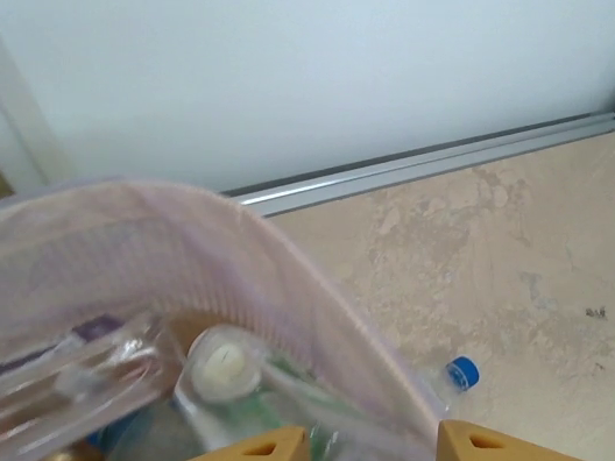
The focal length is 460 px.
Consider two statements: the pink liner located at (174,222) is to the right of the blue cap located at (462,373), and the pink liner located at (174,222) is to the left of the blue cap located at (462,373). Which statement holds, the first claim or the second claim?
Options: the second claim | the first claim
the second claim
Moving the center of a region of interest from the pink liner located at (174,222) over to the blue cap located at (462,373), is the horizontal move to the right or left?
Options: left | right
right
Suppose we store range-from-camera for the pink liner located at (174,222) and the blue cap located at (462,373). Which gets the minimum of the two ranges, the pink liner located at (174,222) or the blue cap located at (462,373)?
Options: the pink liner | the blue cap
the pink liner
